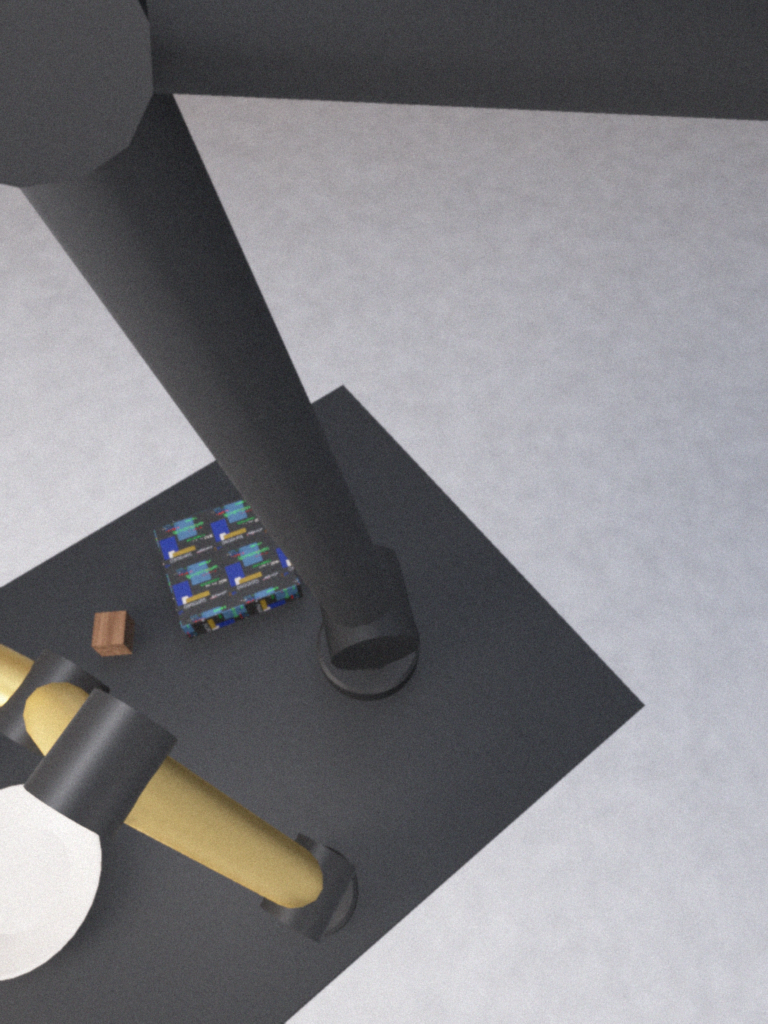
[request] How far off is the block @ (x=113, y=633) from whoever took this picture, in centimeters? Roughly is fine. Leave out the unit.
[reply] 83
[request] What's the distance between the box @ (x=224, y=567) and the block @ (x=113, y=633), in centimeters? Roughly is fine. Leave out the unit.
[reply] 14
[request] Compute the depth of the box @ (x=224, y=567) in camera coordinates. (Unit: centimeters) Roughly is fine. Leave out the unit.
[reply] 87
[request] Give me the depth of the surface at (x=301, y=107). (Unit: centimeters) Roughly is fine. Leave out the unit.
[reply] 275
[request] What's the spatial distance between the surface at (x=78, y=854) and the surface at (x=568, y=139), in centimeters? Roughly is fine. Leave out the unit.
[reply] 272
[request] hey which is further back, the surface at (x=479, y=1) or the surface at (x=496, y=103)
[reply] surface at (x=496, y=103)
